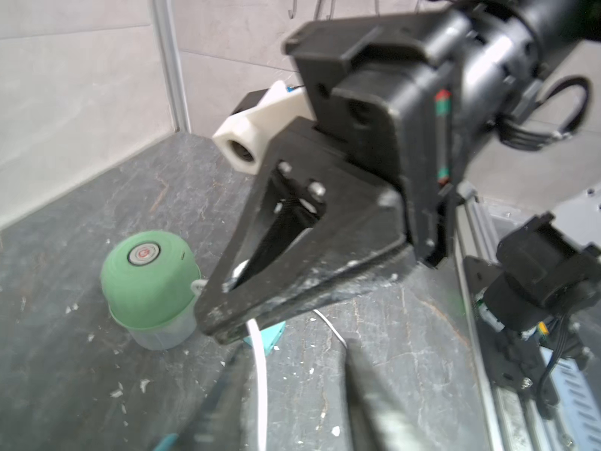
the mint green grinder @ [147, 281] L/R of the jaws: left
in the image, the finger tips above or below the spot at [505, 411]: above
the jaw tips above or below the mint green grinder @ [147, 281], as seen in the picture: below
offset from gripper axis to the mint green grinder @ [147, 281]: left: 0.136 meters and down: 0.067 meters
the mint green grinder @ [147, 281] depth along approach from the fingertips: 0.118 meters
